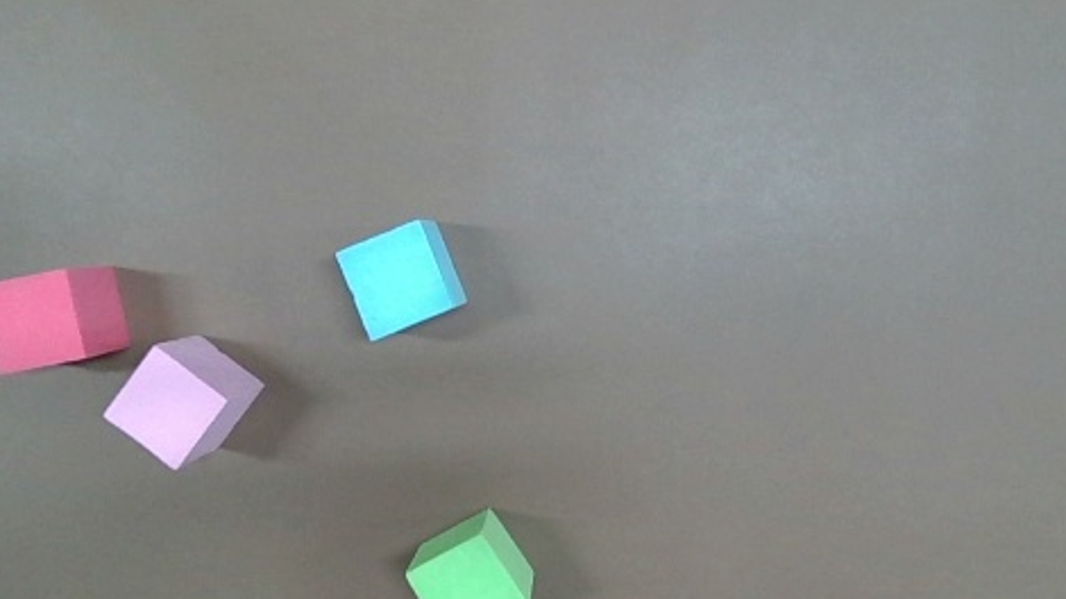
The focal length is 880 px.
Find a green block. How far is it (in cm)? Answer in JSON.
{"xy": [468, 575], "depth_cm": 57.3}
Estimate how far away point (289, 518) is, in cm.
63.3
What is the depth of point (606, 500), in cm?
63.0
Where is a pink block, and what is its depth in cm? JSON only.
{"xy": [187, 393], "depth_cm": 56.0}
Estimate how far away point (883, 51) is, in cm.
60.1
